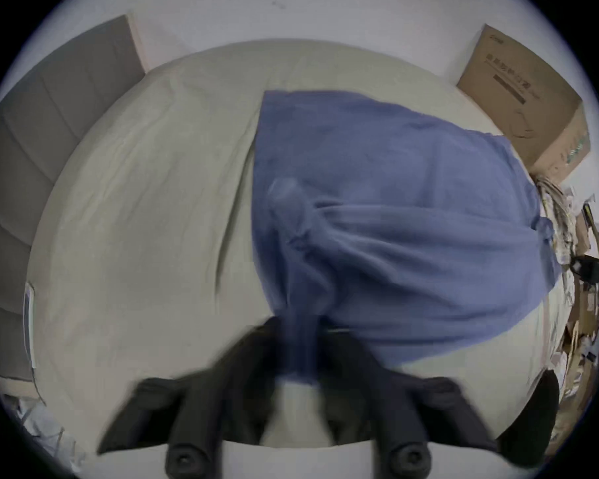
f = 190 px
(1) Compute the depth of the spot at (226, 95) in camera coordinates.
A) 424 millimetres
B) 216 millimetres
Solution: B) 216 millimetres
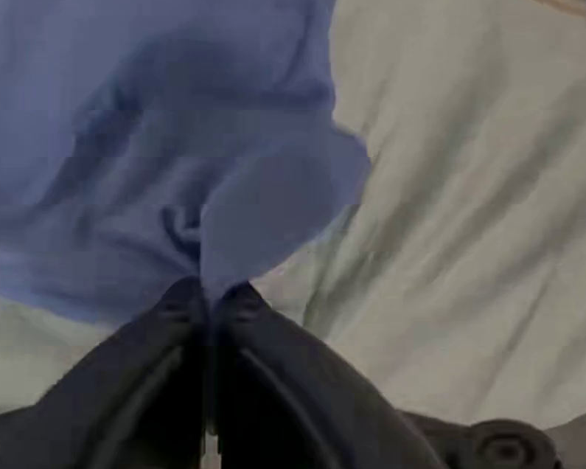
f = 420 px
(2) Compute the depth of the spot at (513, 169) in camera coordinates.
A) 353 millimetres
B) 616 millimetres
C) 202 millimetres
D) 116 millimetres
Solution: C) 202 millimetres
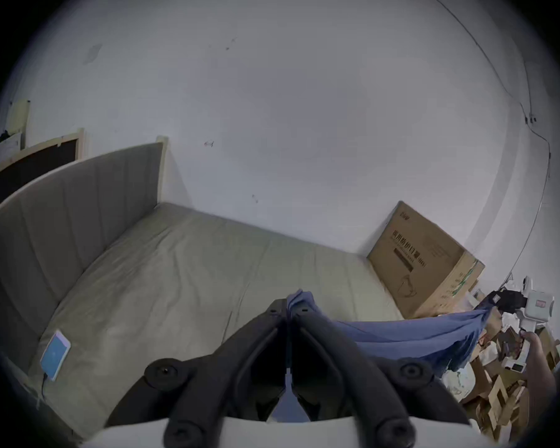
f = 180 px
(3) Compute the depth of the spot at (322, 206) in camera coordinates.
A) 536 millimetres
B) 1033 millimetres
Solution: B) 1033 millimetres
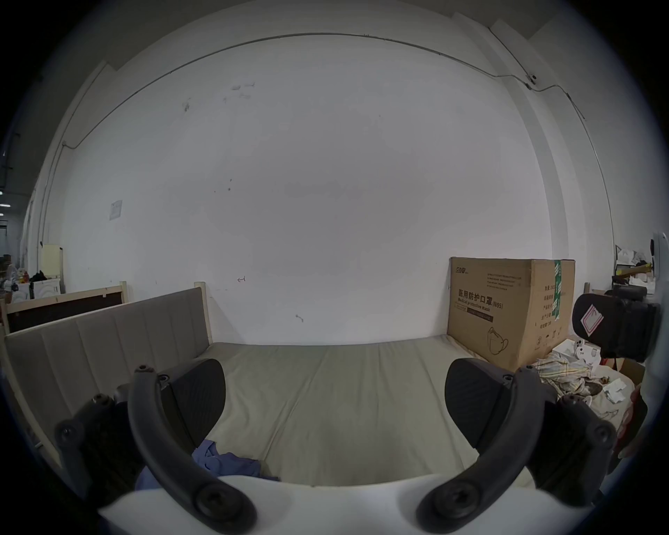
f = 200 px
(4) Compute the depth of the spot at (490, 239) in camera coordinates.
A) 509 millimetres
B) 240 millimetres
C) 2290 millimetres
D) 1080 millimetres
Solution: D) 1080 millimetres
